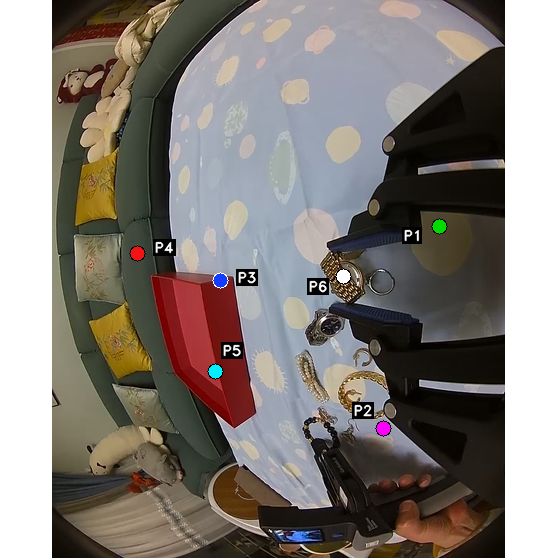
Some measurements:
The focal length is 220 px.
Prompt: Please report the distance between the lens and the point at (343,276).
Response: About 122 millimetres.

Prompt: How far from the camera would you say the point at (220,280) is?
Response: About 260 millimetres.

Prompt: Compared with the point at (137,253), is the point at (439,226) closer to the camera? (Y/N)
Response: Y.

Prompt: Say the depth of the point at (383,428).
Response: About 163 millimetres.

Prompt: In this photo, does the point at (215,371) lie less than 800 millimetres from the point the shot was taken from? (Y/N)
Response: Y.

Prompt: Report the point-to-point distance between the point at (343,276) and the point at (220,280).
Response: About 176 millimetres.

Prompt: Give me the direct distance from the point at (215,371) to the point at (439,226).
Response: About 415 millimetres.

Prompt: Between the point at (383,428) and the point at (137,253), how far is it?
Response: About 969 millimetres.

